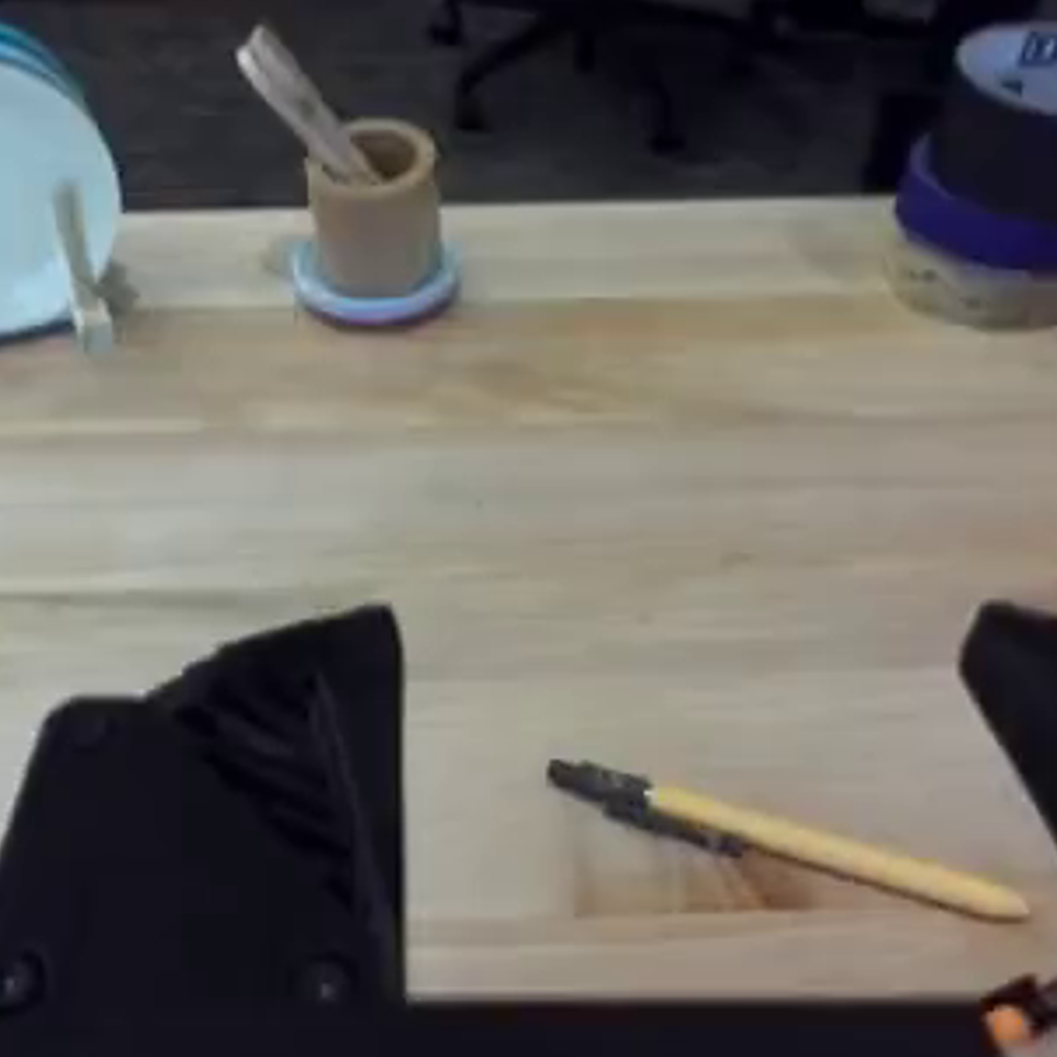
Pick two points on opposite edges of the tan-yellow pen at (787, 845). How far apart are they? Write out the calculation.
Actual span ≈ 14.5 cm
Opposite edges: (548, 777), (1026, 914)
Apparent span = √((1026 − 548)² + (914 − 777)²) = 497 px
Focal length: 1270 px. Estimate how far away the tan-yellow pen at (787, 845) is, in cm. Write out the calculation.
Distance from the camera = focal length × actual span ÷ apparent span = 1270 × 14.5 ÷ 497 = 37.1 cm
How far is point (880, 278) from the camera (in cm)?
61.4
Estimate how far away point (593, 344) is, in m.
0.581
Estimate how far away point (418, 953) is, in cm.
37.5
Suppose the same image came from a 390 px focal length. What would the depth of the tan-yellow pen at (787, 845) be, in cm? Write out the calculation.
Distance from the camera = focal length × actual span ÷ apparent span = 390 × 14.5 ÷ 497 = 11.4 cm
